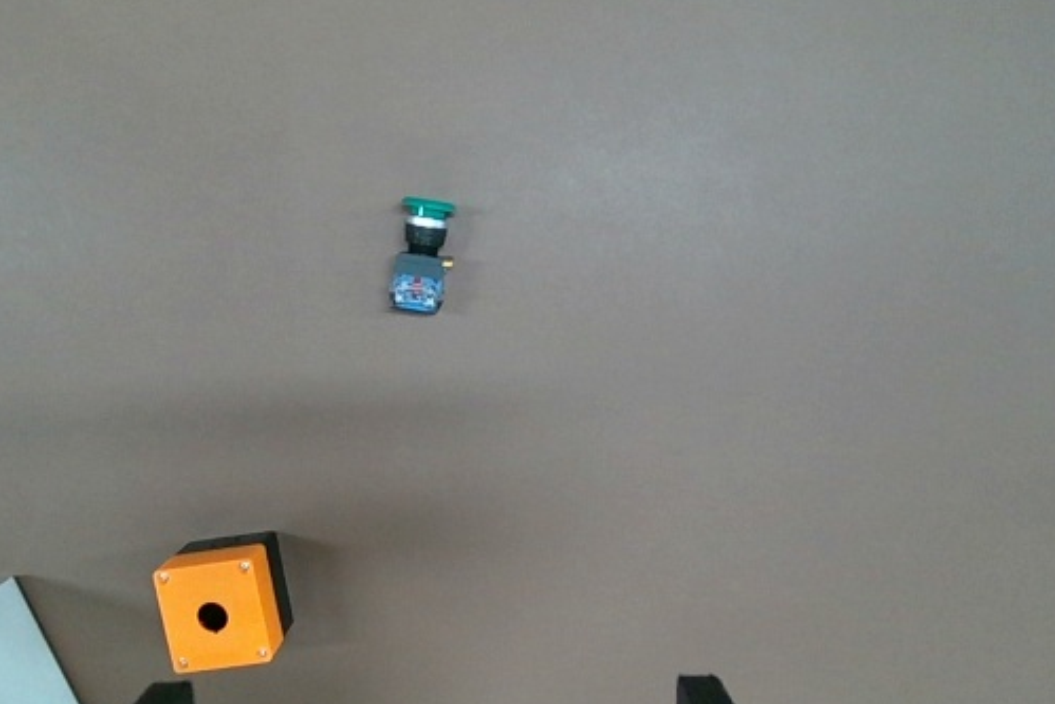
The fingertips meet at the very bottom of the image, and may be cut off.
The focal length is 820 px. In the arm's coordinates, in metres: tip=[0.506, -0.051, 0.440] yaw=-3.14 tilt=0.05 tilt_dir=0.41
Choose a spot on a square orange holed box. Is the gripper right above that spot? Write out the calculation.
Square orange holed box: pixel (220, 590)
Going straight down, the gripper lands at: (498, 392)
Error right in the picture: about -0.193 m
Error up in the picture: about -0.130 m
Picture right, in the arm's axes = (cos(yaw), sin(yaw)) = (cos(-3.14), sin(-3.14)) = (-1.000, -0.002)
Picture up, in the arm's axes = (-sin(yaw), cos(yaw)) = (0.002, -1.000)
Move = error right * picture right + error up * picture up = -0.193 * (-1.000, -0.002) + (-0.130) * (0.002, -1.000) = (0.193, 0.130) m
Goal = tip + move = (0.506, -0.051) + (0.193, 0.130) = (0.699, 0.079) m
Length of the move = sqrt(0.193^2 + 0.130^2) = 0.233 m
Lined up (within 0.02 m)? 0.233 >= 0.02, so no
